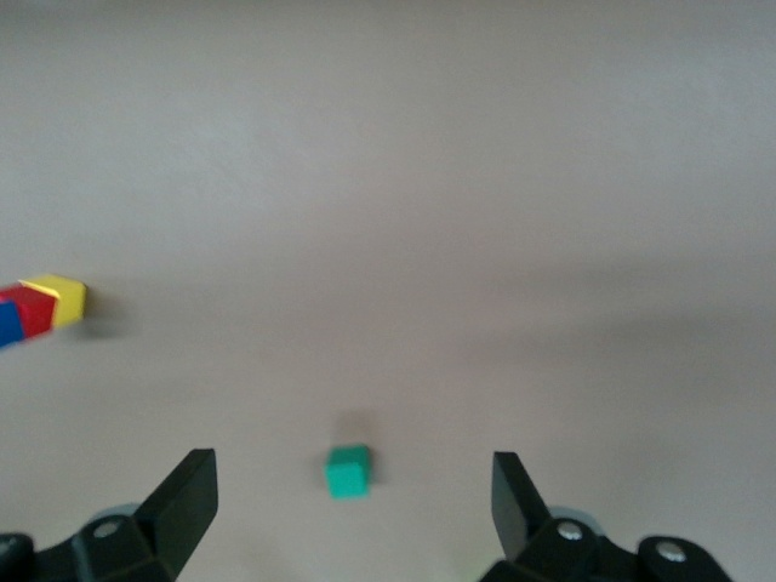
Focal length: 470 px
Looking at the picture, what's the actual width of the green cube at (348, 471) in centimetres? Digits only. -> 6.4
